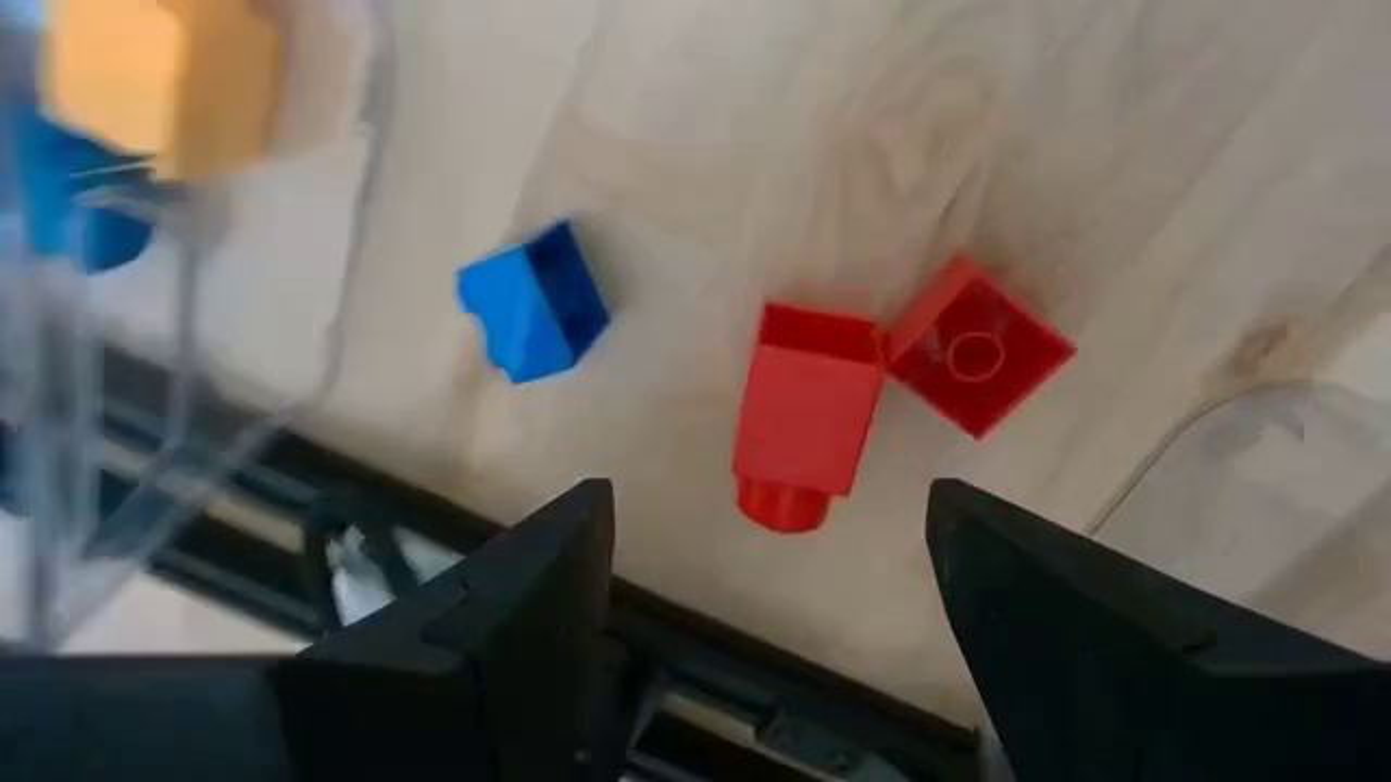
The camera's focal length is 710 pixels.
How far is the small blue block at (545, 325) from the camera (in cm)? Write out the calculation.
True span ≈ 3.3 cm
Edge pixels: (508, 248), (566, 369)
Span in pixels = √((566 - 508)² + (369 - 248)²) = 134 px
Depth = focal length × true span / span in pixels = 710 × 3.3 / 134 = 17.5 cm
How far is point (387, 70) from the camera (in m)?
0.180
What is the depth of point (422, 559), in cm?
23.0
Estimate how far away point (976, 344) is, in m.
0.168
